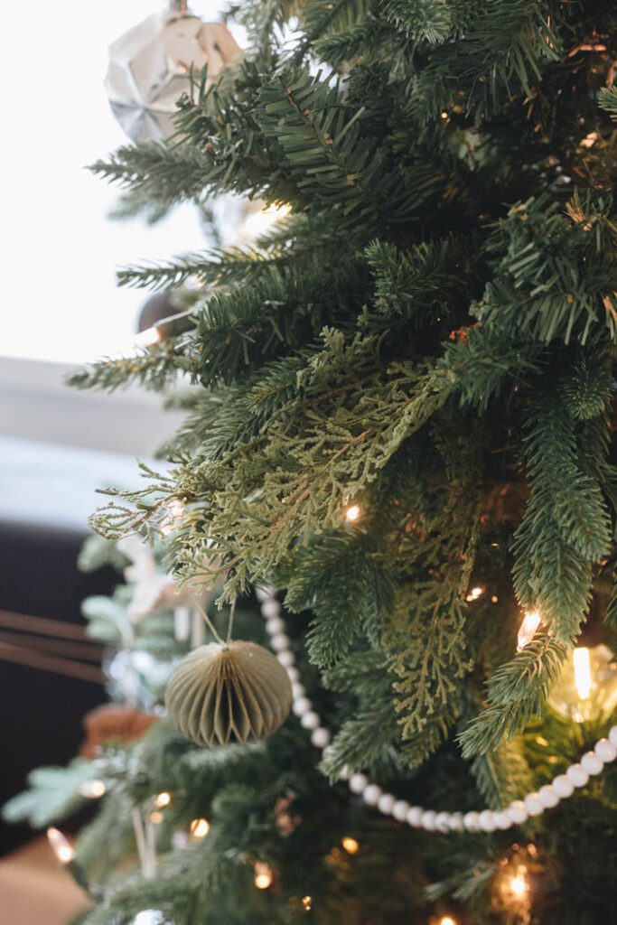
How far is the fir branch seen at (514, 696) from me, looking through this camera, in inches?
24.5 inches
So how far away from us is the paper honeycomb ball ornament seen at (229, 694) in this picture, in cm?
75.2 centimeters
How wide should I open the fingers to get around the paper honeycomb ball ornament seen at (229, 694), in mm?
79 millimeters
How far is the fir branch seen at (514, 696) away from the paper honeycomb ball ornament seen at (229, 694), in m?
0.204 meters
